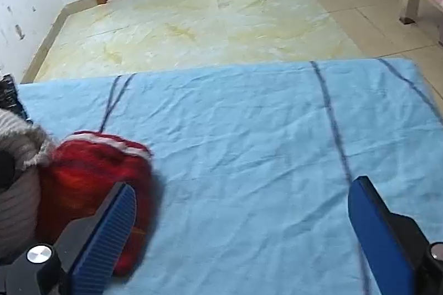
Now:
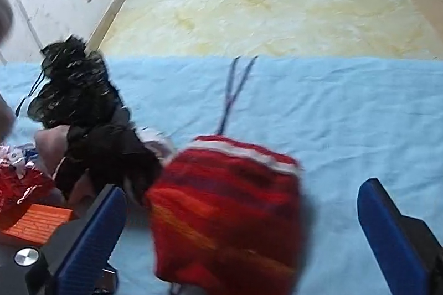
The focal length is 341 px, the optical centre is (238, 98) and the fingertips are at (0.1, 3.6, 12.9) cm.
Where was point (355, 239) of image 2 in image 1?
[194, 208]
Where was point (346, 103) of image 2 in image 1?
[199, 104]
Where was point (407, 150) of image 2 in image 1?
[247, 136]
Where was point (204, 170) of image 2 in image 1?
[71, 154]
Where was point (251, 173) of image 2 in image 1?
[106, 155]
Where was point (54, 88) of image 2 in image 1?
out of view
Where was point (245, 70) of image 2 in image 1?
[124, 84]
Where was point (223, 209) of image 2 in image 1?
[84, 182]
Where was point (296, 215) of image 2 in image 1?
[146, 189]
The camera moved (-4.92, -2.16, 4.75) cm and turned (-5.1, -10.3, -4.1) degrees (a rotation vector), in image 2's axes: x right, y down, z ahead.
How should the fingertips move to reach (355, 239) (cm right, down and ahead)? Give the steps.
In image 1: (194, 208)
Lens distortion: too large to triangulate
Estimated depth ≈ 14.3 cm
Right of the camera ≈ 5.5 cm
Down from the camera ≈ 6.6 cm
From the fingertips = (right, down, depth) - fingertips = (5.5, 6.6, 14.3) - (0.1, 3.6, 12.9) = (5.4, 3.0, 1.4) cm
If I closed now, would that point be between the fingertips? no
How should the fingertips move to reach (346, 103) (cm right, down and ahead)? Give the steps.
In image 1: (199, 104)
Lens distortion: small
With the camera's turn undone = (199, 104) rotated by (5.1, 10.3, 4.1) degrees = (261, 73)
Parallax in x = 261 - 346 = -85 px
Pixels from centre = 261 - 238 = 23 px
Depth = (focal length * move right - pixels from centre * move ahead) / parallax = (341 * (-4.92) - 23 * 4.75) / (-85) = (-1677.72 - 109.25) / (-85) = -1786.97 / (-85) = 21.0 cm
Right of the camera ≈ 6.9 cm
Down from the camera ≈ 0.3 cm
From the fingertips = (right, down, depth) - fingertips = (6.9, 0.3, 21.0) - (0.1, 3.6, 12.9) = (6.8, -3.3, 8.1) cm
If I closed now, would that point be between the fingertips? no
